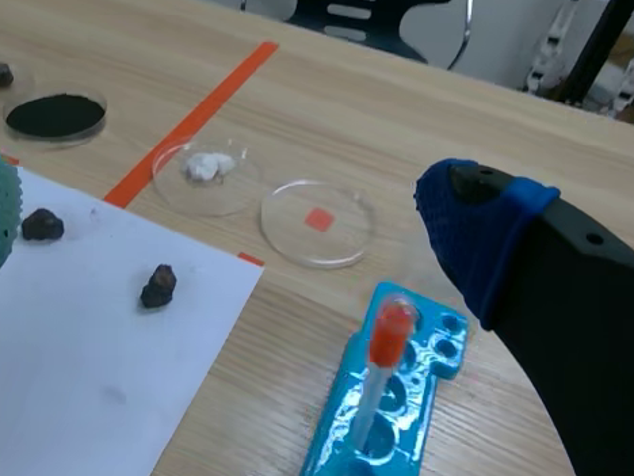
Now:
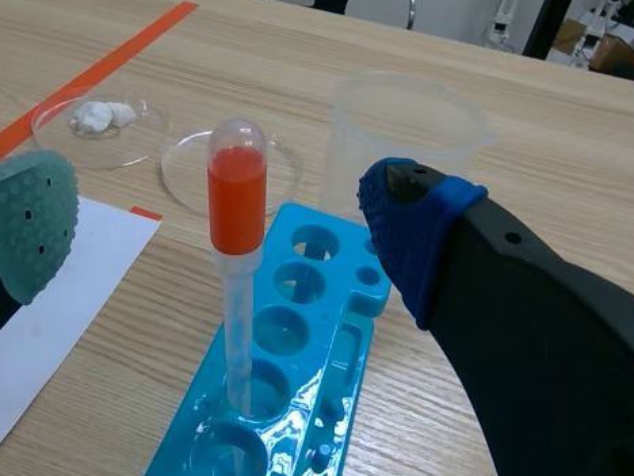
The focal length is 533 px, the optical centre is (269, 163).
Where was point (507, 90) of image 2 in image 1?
[559, 145]
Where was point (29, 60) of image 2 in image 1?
[139, 103]
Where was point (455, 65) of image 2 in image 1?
[512, 117]
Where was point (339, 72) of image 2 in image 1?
[406, 123]
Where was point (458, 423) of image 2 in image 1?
[503, 458]
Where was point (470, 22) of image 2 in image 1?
[523, 35]
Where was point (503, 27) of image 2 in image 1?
[556, 41]
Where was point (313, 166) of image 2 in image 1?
[386, 219]
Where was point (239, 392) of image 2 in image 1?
[362, 438]
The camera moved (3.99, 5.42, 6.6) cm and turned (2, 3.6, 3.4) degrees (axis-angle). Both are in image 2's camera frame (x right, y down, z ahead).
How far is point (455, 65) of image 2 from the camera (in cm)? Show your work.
In image 1: (512, 117)
Lens distortion: small
Corrected for the turn = (512, 117) rotated by (-2, -3.6, -3.4) degrees = (470, 124)
Shift in y = 124 - 65 = 59 px
Pixels from centre = 124 - 163 = -39 px
Depth = (focal length × move down - pixels from centre × move ahead) / shift = (533 × 5.42 - (-39) × 6.6) / 59 = (2888.86 - (-257.4)) / 59 = 3146.26 / 59 = 53.3 cm
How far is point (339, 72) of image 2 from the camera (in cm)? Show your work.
In image 1: (406, 123)
Lens distortion: small
Corrected for the turn = (406, 123) rotated by (-2, -3.6, -3.4) degrees = (369, 135)
Shift in y = 135 - 72 = 63 px
Pixels from centre = 135 - 163 = -28 px
Depth = (focal length × move down - pixels from centre × move ahead) / shift = (533 × 5.42 - (-28) × 6.6) / 63 = (2888.86 - (-184.8)) / 63 = 3073.66 / 63 = 48.8 cm
